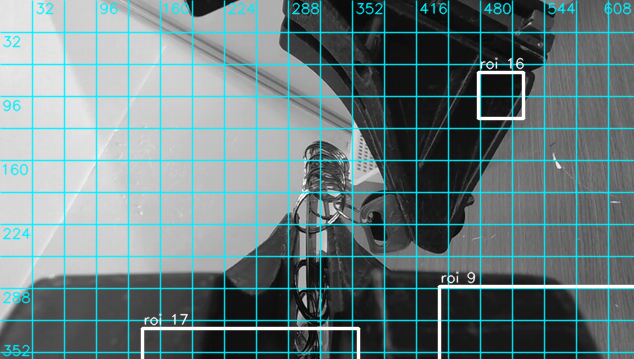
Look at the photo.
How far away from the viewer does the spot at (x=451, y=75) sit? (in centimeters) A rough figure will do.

Roughly 13 centimeters from the viewpoint.

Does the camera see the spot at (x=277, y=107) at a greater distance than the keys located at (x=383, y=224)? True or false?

True.

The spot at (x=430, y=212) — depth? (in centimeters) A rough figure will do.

I'd estimate 13 centimeters.

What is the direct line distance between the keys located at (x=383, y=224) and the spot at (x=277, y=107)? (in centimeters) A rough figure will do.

Approximately 82 centimeters.

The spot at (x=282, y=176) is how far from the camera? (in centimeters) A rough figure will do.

88 centimeters from the camera.

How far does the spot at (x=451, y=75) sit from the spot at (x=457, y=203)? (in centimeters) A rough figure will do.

approx 5 centimeters

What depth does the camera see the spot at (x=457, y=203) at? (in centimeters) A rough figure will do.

I'd estimate 13 centimeters.

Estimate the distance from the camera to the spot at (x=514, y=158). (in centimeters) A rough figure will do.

Its depth is about 49 centimeters.

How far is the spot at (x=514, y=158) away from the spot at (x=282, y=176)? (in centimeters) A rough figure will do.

It comes to 55 centimeters.

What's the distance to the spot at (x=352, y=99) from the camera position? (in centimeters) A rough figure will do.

14 centimeters, roughly.

